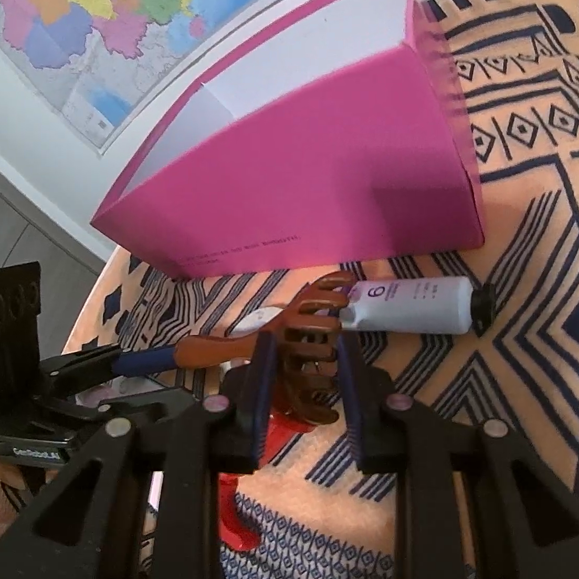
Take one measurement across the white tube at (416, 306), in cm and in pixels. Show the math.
Real size ≈ 2.3 cm
Endpoints: (416, 333), (418, 279)
Size in pixels = √((418 − 416)² + (333 − 279)²) = 54 px
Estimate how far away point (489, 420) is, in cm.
6.8
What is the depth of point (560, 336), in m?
0.10
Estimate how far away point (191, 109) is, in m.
0.35
